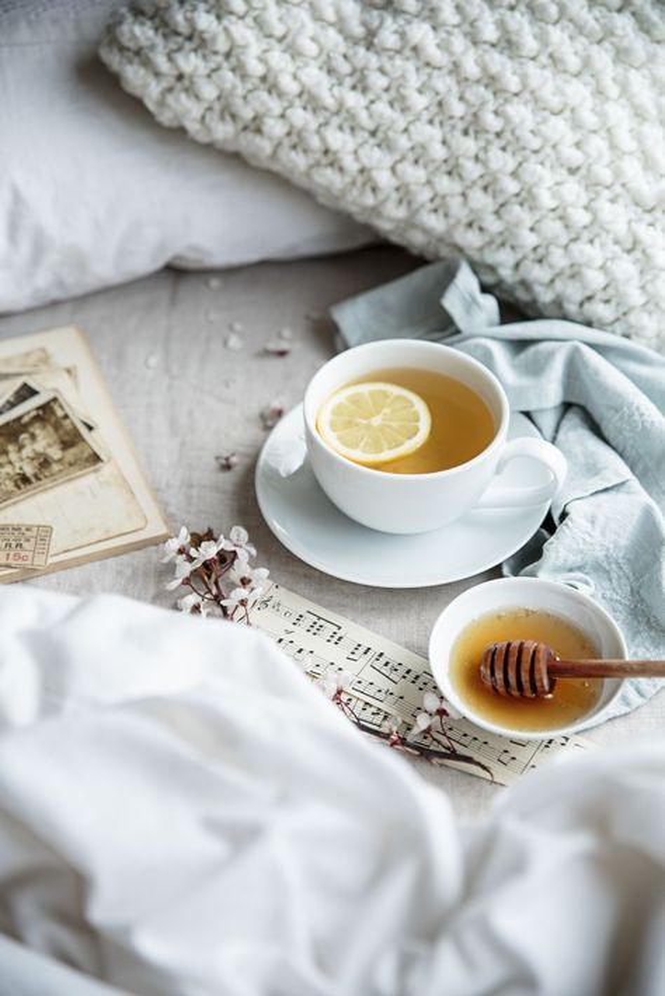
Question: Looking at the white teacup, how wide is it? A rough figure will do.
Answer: 10 cm

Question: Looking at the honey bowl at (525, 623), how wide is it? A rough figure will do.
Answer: 10 cm

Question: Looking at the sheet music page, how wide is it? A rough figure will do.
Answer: 4 cm

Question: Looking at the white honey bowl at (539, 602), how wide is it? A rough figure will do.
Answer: 10 cm

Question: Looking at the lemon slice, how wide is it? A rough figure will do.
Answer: 6 cm

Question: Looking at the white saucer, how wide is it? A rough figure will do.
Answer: 14 cm

